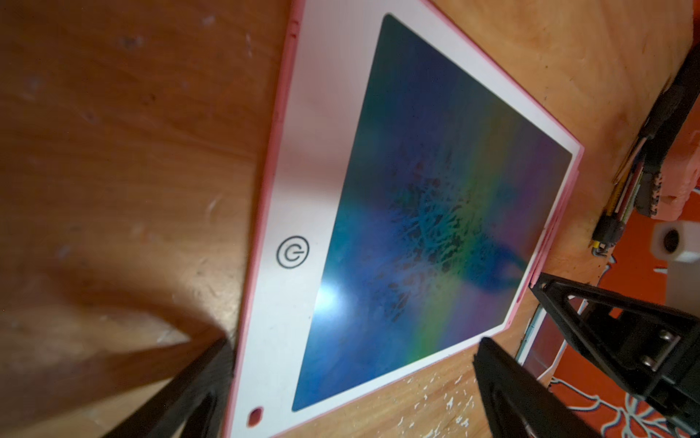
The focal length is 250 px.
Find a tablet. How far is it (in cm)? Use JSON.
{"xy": [421, 163], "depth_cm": 12.0}
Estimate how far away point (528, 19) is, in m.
0.134
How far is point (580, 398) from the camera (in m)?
0.622
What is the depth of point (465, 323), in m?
0.210
